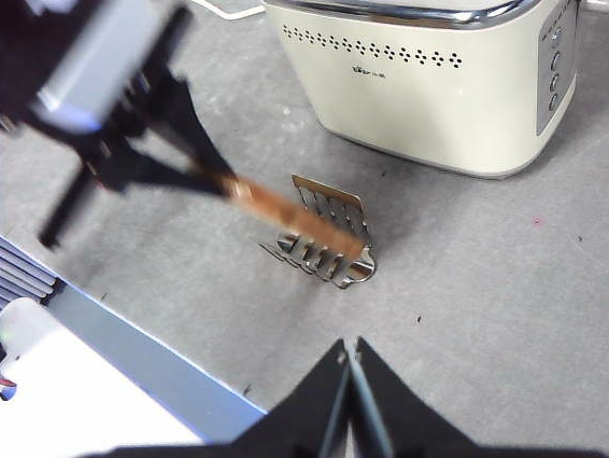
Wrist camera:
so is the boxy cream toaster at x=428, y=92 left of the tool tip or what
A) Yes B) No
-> B) No
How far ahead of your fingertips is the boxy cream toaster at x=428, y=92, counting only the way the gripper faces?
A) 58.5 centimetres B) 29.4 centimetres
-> B) 29.4 centimetres
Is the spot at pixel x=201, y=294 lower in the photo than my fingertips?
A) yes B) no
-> B) no
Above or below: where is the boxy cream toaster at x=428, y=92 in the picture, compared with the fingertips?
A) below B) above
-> B) above
